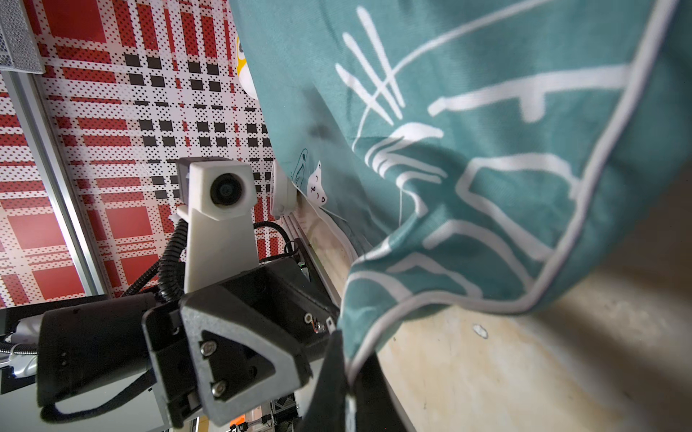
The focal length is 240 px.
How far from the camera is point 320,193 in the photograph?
0.243 metres

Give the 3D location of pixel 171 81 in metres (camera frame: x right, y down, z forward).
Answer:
(-0.362, -0.254, 0.500)

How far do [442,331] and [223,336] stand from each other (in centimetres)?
11.5

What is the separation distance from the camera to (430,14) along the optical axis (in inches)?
2.39

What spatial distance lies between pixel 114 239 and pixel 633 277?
0.742 meters

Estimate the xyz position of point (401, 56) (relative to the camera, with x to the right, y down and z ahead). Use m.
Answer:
(0.017, -0.045, 0.074)

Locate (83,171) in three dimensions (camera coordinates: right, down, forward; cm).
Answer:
(-51.7, -7.6, 47.5)

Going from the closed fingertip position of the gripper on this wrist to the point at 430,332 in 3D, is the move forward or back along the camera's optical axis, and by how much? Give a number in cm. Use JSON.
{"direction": "forward", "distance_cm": 4.8}

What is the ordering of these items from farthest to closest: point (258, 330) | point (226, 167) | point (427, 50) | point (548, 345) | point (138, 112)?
1. point (138, 112)
2. point (226, 167)
3. point (258, 330)
4. point (548, 345)
5. point (427, 50)

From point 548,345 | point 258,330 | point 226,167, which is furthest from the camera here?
point 226,167

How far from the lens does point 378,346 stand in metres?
0.070

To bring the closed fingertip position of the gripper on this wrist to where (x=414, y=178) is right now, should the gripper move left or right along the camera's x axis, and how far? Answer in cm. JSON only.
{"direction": "right", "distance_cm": 2.3}

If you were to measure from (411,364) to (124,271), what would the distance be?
66.9 cm

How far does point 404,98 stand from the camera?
0.269 feet

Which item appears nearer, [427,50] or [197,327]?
[427,50]

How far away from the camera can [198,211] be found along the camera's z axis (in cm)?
15.4

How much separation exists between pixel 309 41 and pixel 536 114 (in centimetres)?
9.4

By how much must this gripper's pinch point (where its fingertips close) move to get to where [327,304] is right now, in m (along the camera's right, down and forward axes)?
(-0.011, -0.003, 0.041)

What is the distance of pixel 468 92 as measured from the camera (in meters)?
0.063

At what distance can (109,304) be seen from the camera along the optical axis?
0.174 metres

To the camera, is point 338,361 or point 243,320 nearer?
point 338,361

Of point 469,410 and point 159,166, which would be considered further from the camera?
point 159,166

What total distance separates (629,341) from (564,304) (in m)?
0.015

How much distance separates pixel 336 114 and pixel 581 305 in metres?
0.113

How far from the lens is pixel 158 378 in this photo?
13.4cm

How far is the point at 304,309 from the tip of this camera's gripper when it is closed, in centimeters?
5.7

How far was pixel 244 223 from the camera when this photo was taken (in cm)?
17.5
